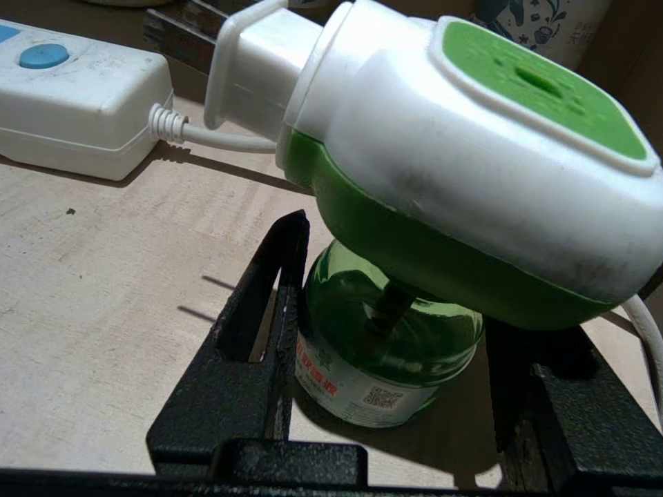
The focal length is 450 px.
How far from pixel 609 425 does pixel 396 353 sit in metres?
0.039

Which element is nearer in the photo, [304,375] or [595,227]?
[595,227]

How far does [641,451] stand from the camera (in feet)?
0.198

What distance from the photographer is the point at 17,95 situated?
14.8 cm

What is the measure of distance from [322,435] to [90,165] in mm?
125

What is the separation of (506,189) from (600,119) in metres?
0.024

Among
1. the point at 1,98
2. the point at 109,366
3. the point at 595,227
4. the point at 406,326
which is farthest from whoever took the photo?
the point at 1,98

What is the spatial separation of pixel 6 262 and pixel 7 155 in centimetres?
5.1

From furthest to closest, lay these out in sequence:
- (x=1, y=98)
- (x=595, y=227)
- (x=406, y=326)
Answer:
(x=1, y=98) → (x=406, y=326) → (x=595, y=227)

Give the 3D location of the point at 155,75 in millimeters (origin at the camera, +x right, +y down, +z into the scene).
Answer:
(-68, -67, 175)

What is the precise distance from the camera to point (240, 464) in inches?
2.22

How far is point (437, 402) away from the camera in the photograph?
0.128 m

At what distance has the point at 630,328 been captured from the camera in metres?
0.158

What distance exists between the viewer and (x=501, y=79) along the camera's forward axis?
60mm

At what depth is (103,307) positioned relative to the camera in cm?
13.2

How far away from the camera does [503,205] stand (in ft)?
0.175

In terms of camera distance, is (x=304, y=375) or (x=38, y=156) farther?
(x=38, y=156)

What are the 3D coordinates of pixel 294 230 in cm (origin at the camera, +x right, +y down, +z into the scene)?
(-0.9, -0.4, 10.5)

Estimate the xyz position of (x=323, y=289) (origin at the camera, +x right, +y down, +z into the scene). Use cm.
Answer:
(-0.2, 0.9, 9.8)

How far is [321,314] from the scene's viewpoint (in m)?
0.096

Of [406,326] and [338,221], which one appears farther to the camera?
[406,326]

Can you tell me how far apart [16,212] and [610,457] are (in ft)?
0.577
